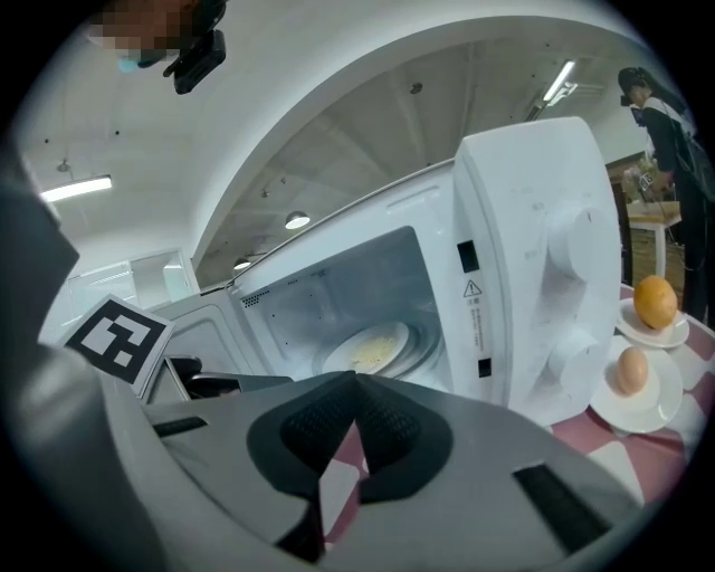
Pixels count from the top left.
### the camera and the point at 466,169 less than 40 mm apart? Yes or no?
no

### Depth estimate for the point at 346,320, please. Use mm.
about 463 mm

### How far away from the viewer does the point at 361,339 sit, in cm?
about 31.5 cm

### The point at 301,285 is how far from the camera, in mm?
about 380 mm

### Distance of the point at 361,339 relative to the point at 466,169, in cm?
about 29.9 cm

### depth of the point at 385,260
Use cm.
about 37.5 cm

